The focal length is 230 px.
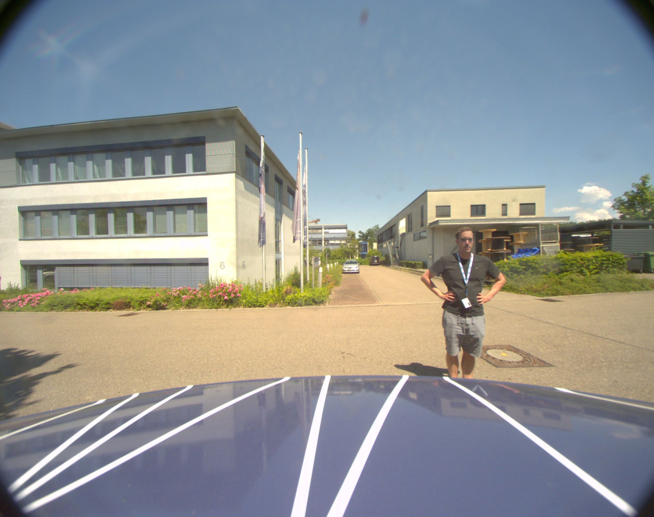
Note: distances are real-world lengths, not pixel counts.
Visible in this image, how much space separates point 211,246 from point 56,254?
9908mm

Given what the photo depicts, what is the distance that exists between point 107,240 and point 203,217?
5.87 m

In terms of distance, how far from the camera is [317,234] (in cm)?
6053

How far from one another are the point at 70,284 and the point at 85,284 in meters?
1.04

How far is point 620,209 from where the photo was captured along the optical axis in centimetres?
2099

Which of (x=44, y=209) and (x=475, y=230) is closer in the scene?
(x=44, y=209)

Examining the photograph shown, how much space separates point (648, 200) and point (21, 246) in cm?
4585

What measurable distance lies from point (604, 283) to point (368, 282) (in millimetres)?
10163

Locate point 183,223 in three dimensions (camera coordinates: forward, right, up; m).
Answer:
(12.55, -7.92, 2.04)

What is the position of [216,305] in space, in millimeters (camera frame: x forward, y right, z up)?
(8204, -3977, -1590)

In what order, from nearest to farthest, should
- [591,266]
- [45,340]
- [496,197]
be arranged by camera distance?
[45,340] → [591,266] → [496,197]

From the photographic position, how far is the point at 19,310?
923 cm

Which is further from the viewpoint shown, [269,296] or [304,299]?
[269,296]

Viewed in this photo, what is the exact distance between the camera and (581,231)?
19.9m

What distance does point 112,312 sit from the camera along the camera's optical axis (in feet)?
28.3

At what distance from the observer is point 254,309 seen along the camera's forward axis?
8062 millimetres

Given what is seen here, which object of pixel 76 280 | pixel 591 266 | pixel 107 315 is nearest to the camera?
pixel 107 315

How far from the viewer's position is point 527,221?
22.7 m

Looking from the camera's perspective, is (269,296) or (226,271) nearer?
(269,296)

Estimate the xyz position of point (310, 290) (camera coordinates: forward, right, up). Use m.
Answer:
(9.74, -0.75, -1.25)

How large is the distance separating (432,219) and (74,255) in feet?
98.2

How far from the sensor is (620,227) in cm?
1694

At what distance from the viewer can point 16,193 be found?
45.1ft
